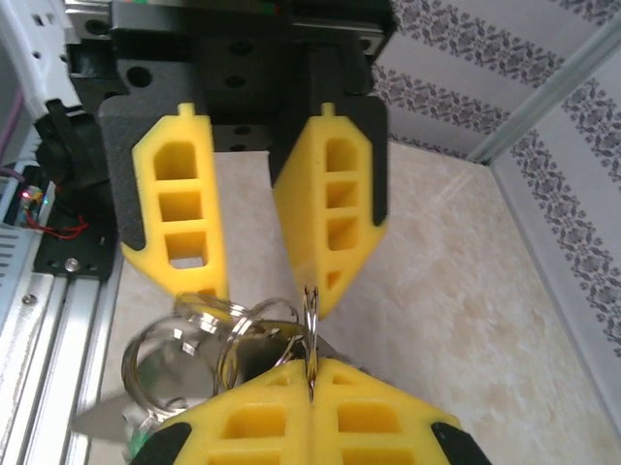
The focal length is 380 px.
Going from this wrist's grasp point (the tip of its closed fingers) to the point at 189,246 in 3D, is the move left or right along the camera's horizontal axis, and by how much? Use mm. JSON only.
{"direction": "left", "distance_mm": 35}

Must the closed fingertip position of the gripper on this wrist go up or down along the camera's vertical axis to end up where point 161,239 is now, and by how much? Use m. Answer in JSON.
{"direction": "up", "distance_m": 0.034}

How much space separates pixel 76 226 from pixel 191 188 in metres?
0.39

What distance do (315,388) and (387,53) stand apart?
708 millimetres

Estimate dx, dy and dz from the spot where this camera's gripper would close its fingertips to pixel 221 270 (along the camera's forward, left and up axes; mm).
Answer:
(12, 25, 26)

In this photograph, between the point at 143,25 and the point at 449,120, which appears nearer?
the point at 143,25

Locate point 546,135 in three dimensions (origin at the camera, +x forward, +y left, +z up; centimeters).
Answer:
(78.6, -49.1, 21.2)

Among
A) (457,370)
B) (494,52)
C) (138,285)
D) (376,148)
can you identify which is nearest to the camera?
(376,148)

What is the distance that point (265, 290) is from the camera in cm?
47.4

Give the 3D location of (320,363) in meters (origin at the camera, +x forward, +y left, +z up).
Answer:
(0.087, -0.002, -0.029)

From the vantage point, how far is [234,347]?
101 millimetres

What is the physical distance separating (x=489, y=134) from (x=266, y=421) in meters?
0.94

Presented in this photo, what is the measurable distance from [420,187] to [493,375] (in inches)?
13.52

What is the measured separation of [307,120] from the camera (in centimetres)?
11.4

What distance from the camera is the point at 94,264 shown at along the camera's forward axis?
0.40 m

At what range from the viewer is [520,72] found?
732mm

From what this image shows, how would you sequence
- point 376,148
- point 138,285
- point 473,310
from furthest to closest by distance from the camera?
point 473,310 > point 138,285 > point 376,148

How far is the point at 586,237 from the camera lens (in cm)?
68.8

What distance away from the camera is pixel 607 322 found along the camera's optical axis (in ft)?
2.09

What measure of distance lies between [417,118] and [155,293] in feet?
2.10

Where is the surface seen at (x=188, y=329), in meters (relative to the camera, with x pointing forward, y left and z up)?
(0.104, 0.033, -0.025)

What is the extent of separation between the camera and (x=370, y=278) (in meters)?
0.55

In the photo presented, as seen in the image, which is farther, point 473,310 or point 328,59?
point 473,310

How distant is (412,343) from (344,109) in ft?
1.52

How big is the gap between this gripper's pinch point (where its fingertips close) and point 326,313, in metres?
0.03

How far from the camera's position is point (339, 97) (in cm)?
11.2

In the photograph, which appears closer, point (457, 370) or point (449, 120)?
point (457, 370)
